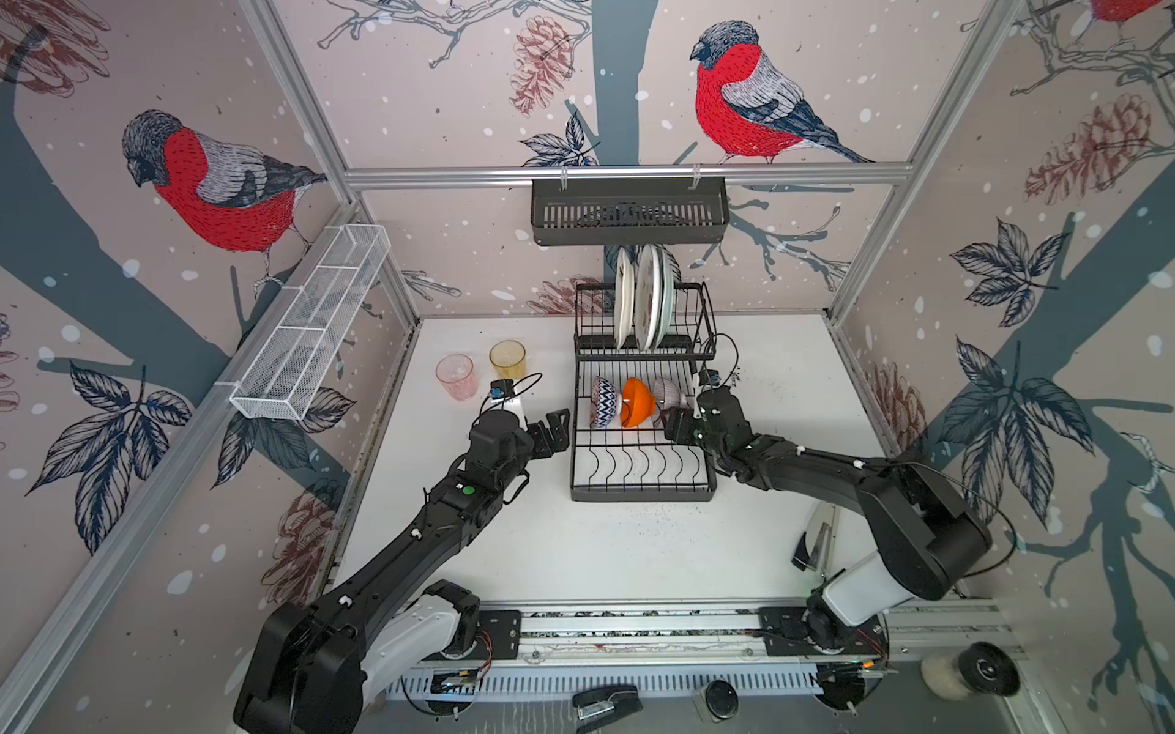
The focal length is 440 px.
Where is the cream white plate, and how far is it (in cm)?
(624, 279), 76.1 cm
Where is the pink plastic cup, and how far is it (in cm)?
(458, 379), 100.2 cm
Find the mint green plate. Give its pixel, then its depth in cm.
(659, 271), 76.7 cm
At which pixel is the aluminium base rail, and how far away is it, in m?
(685, 648), 0.736 m
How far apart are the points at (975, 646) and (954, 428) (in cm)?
37.9
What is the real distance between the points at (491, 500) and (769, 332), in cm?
88.6
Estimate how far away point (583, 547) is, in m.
0.84
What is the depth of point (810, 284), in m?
1.21
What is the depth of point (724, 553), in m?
0.84
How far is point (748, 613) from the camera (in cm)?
77.6
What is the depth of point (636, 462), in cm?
94.9
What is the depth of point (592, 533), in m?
0.87
